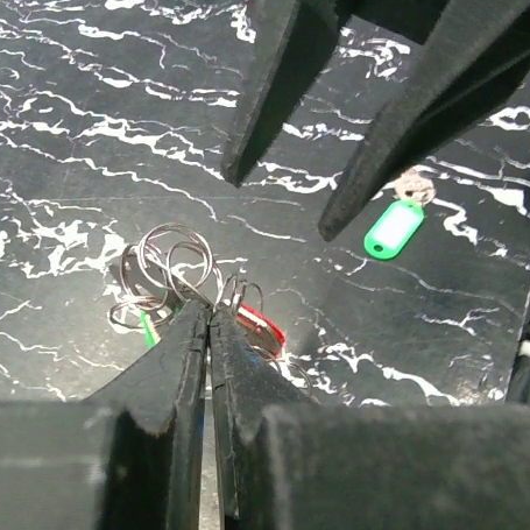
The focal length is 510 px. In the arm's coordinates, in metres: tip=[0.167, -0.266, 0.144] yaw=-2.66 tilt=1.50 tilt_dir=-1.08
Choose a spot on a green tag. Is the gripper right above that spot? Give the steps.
Green tag: pixel (387, 238)
Where the gripper would land: (234, 438)
Offset right in the picture ≈ 0.097 m
Offset up in the picture ≈ 0.116 m
Picture right, in the arm's axes = (cos(yaw), sin(yaw)) = (cos(-2.66), sin(-2.66)) = (-0.886, -0.463)
Picture up, in the arm's axes = (-sin(yaw), cos(yaw)) = (0.463, -0.886)
Move = offset right * picture right + offset up * picture up = 0.097 * (-0.886, -0.463) + 0.116 * (0.463, -0.886) = (-0.032, -0.148) m
New position = tip + move = (0.167, -0.266) + (-0.032, -0.148) = (0.135, -0.414) m
Length of the move = sqrt((-0.032)^2 + (-0.148)^2) = 0.151 m
Lined up (within 0.02 m)? 0.151 >= 0.02, so no
